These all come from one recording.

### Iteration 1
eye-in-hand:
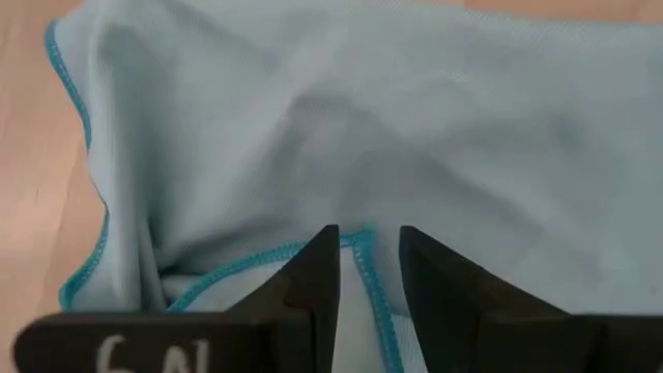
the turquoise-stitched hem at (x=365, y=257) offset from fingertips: 3 mm right, 17 mm down, 20 mm forward

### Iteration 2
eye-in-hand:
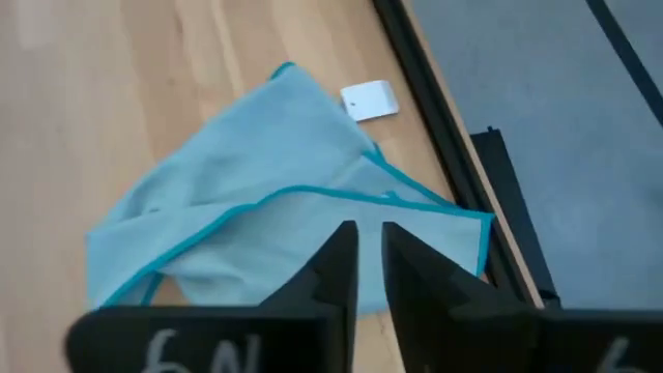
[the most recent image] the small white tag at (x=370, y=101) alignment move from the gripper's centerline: 26 mm right, 20 mm up
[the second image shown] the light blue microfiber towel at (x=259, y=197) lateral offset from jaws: 73 mm left
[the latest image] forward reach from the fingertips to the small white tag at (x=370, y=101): 232 mm
